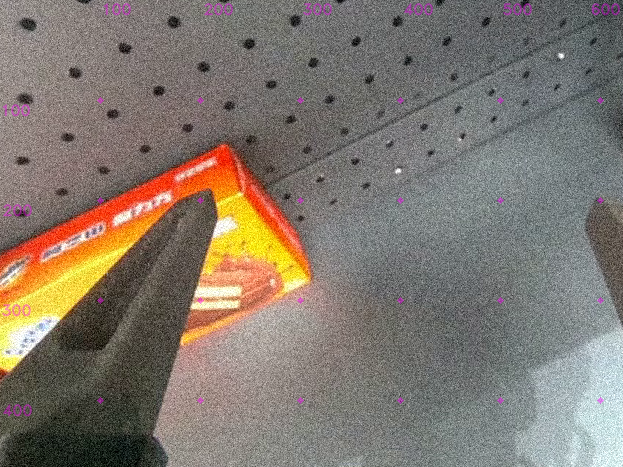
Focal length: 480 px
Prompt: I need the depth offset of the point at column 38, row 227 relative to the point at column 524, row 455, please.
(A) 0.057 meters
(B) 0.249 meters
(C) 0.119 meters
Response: A

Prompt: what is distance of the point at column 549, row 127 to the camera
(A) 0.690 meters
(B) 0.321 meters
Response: B

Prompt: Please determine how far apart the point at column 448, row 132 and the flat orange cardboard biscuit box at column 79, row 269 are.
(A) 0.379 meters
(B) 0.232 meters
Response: B

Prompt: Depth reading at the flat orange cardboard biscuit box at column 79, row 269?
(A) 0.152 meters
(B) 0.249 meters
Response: B

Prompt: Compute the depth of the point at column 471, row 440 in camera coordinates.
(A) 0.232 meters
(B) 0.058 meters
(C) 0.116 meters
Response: A

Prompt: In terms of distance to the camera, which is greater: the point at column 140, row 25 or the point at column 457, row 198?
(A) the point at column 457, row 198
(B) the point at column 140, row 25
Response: A

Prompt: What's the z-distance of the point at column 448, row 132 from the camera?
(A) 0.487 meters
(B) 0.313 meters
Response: B

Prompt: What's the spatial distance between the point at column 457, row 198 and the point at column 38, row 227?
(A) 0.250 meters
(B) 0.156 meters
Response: A

